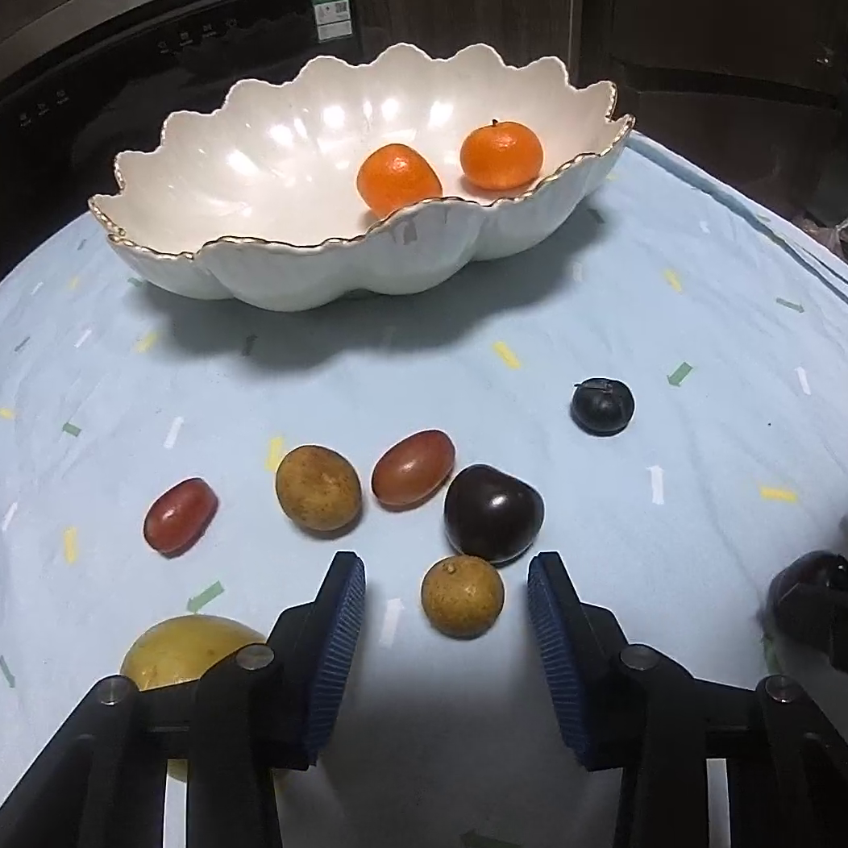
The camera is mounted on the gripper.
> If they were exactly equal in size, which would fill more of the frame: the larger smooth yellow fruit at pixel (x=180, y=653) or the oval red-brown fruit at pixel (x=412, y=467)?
The larger smooth yellow fruit
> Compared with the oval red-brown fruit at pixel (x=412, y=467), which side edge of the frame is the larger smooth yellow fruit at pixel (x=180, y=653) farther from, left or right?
Right
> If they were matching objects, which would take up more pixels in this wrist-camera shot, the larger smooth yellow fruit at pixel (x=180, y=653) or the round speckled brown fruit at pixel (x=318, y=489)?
The larger smooth yellow fruit
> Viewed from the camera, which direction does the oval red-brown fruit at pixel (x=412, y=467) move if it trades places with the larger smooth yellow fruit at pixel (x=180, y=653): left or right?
Left
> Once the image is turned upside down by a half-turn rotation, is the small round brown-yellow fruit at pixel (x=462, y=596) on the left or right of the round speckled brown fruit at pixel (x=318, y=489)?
Left
